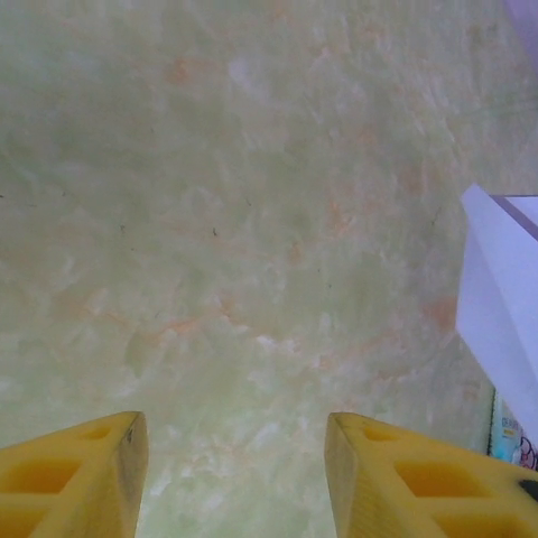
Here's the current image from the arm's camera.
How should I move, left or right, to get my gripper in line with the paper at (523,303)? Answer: Hmm, right.
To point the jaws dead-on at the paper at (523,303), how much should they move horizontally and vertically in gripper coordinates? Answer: Move the gripper 6.4 inches right and 2.6 inches down.
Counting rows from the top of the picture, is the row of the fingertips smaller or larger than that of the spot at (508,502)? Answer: The row number is smaller for the fingertips.
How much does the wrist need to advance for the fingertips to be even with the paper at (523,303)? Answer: 5.6 inches from the fingertips.
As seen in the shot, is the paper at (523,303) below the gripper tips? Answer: No.
